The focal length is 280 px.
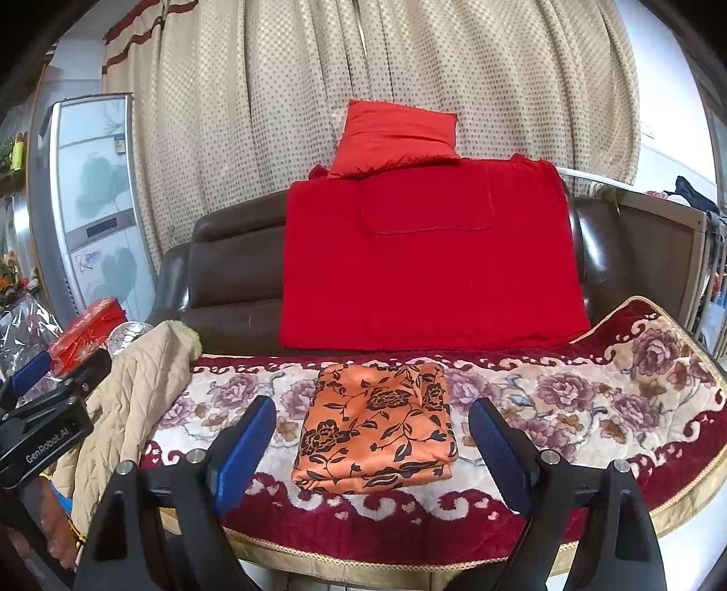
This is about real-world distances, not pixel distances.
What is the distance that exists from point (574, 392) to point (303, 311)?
0.703 m

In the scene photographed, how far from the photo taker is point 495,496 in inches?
12.23

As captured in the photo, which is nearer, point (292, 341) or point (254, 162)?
point (292, 341)

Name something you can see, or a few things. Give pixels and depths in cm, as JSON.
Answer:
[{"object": "floral blanket", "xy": [568, 400], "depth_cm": 43.4}]

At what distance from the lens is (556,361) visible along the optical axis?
0.557m

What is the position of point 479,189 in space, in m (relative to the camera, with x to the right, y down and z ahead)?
(0.323, -0.383, 0.707)

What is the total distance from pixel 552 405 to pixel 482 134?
3.247ft

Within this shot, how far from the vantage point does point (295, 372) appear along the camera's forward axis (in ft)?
2.130

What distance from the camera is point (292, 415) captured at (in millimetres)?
522

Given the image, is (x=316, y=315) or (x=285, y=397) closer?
(x=285, y=397)

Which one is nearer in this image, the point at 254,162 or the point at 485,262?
the point at 485,262

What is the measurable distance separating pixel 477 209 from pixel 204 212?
1112 mm

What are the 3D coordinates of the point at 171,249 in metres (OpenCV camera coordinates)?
(-0.932, -0.339, 1.066)

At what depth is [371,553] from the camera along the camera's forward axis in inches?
10.79

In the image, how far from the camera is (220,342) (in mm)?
813

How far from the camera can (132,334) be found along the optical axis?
0.666 m

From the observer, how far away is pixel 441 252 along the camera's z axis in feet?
2.373

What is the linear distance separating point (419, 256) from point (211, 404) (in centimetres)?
66.0
